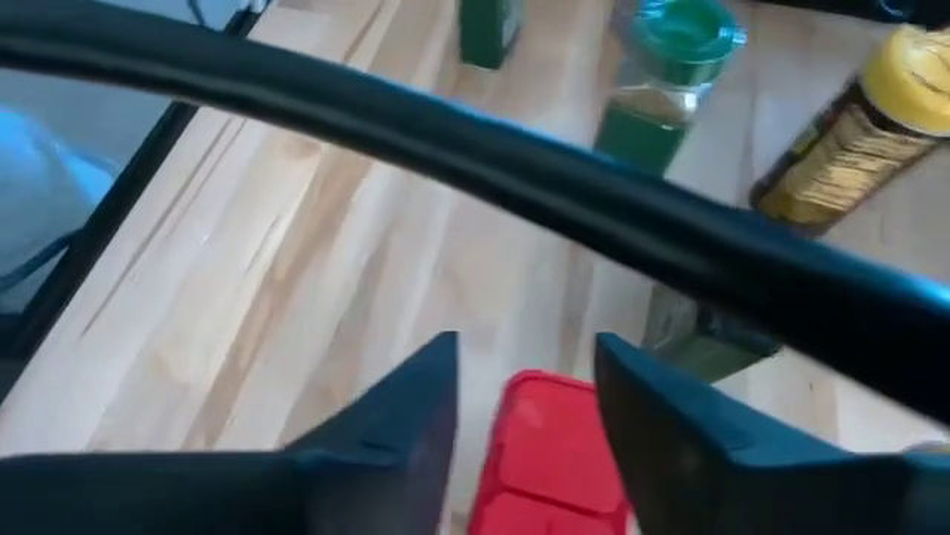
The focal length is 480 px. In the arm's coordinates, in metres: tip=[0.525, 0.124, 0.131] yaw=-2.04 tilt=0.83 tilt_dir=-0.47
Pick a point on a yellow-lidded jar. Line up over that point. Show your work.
Yellow-lidded jar: pixel (879, 128)
Spot straight below the gripper: (515, 398)
Gap right in the picture ≈ 0.157 m
Gap up in the picture ≈ 0.112 m
Picture right, in the arm's axes = (cos(yaw), sin(yaw)) = (cos(-2.04), sin(-2.04)) = (-0.452, -0.892)
Picture up, in the arm's axes = (-sin(yaw), cos(yaw)) = (0.892, -0.452)
Move = gap right · picture right + gap up · picture up = 0.157 · (-0.452, -0.892) + 0.112 · (0.892, -0.452) = (0.029, -0.191) m
Goal = tip + move = (0.525, 0.124) + (0.029, -0.191) = (0.554, -0.067) m
Distance to move = √(0.029² + (-0.191)²) = 0.193 m
Already lined up (within 0.02 m)? 0.193 ≥ 0.02, so no
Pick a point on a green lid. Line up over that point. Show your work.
Green lid: pixel (688, 34)
Spot straight below the gripper: (515, 398)
Gap right in the picture ≈ 0.075 m
Gap up in the picture ≈ 0.144 m
Picture right, in the arm's axes = (cos(yaw), sin(yaw)) = (cos(-2.04), sin(-2.04)) = (-0.452, -0.892)
Picture up, in the arm's axes = (-sin(yaw), cos(yaw)) = (0.892, -0.452)
Move = gap right · picture right + gap up · picture up = 0.075 · (-0.452, -0.892) + 0.144 · (0.892, -0.452) = (0.095, -0.132) m
Goal = tip + move = (0.525, 0.124) + (0.095, -0.132) = (0.620, -0.008) m
Distance to move = √(0.095² + (-0.132)²) = 0.163 m
Already lined up (within 0.02 m)? 0.163 ≥ 0.02, so no
